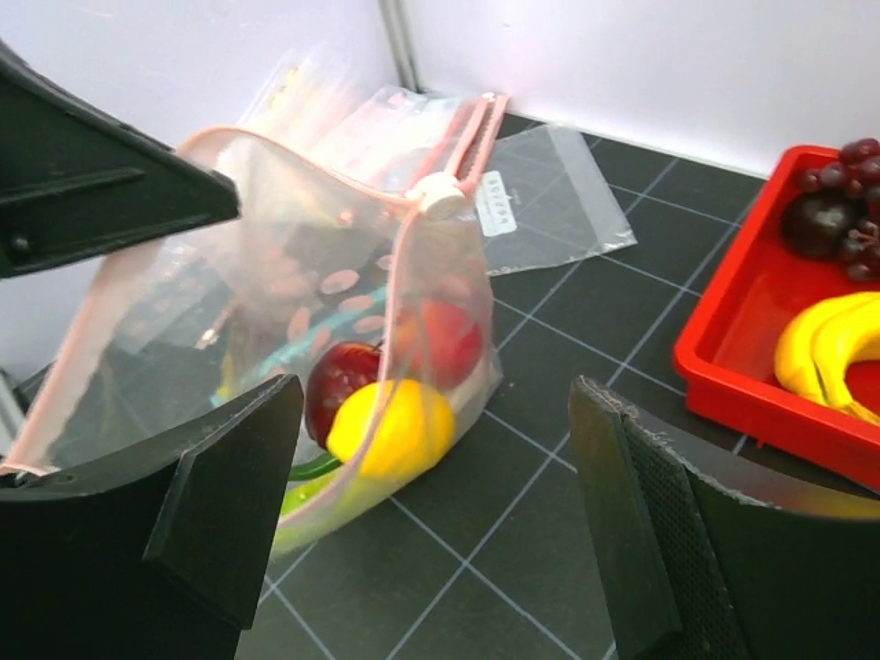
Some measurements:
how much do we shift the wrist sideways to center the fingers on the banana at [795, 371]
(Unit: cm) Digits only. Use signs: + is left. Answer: -26
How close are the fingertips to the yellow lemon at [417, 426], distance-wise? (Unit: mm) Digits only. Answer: 181
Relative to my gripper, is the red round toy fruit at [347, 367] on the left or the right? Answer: left
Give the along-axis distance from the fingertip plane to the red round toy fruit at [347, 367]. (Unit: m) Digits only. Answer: 0.13
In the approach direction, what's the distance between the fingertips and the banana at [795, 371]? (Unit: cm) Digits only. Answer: 14
